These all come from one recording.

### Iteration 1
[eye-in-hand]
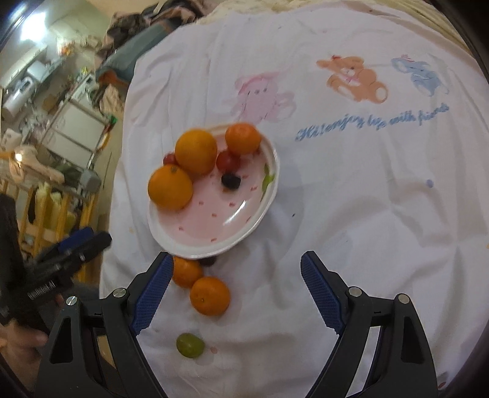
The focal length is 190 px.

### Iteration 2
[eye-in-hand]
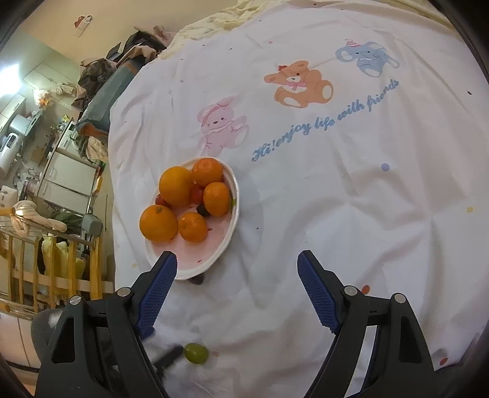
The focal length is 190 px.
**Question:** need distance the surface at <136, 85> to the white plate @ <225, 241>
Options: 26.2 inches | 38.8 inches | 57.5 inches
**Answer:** 26.2 inches

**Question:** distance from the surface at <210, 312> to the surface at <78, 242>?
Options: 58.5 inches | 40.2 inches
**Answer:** 58.5 inches

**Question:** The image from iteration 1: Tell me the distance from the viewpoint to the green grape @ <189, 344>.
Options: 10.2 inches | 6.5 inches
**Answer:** 6.5 inches

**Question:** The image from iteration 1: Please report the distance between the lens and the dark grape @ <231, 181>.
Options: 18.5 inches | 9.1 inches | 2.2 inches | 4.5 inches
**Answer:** 9.1 inches

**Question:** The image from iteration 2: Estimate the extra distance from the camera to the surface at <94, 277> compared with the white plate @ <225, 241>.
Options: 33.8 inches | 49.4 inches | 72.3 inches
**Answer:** 33.8 inches

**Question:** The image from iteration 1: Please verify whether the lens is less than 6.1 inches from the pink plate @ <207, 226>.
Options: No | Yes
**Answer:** No

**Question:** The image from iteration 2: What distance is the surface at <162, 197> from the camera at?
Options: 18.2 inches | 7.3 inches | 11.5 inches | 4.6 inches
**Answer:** 11.5 inches

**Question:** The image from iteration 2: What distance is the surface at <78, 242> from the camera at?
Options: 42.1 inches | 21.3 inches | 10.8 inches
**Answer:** 42.1 inches

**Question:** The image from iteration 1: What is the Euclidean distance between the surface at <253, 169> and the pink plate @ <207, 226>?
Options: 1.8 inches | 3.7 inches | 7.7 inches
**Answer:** 3.7 inches

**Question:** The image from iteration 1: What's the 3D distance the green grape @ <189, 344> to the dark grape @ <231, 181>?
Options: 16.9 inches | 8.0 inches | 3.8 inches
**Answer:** 8.0 inches

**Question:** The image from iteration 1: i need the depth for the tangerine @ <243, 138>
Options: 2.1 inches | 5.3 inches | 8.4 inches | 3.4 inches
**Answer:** 8.4 inches

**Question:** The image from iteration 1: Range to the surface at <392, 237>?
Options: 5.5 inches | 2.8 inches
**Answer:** 5.5 inches

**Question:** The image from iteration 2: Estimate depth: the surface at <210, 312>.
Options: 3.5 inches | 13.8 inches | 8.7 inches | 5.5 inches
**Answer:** 8.7 inches

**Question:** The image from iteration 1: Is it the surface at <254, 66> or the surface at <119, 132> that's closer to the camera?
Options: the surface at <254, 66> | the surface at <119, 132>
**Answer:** the surface at <254, 66>

